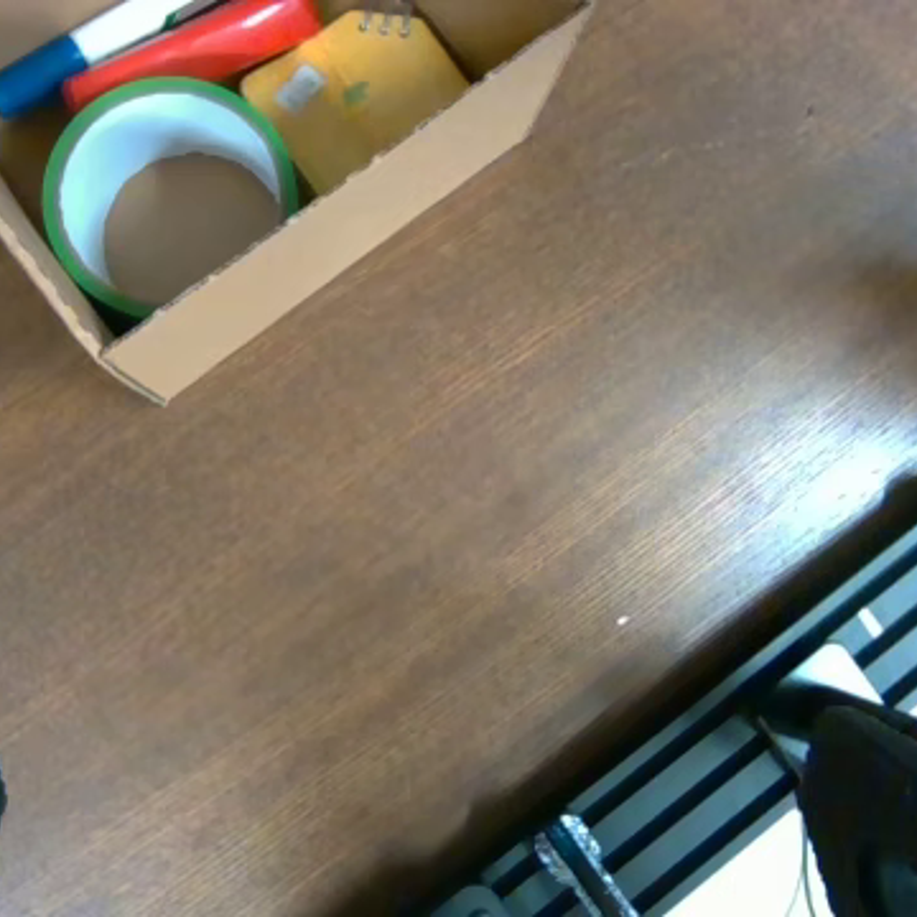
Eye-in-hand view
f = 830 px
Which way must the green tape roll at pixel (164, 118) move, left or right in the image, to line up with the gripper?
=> Right.
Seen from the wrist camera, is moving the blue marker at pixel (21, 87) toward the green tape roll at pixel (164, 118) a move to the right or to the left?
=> Right.
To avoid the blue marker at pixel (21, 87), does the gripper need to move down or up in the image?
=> Down.
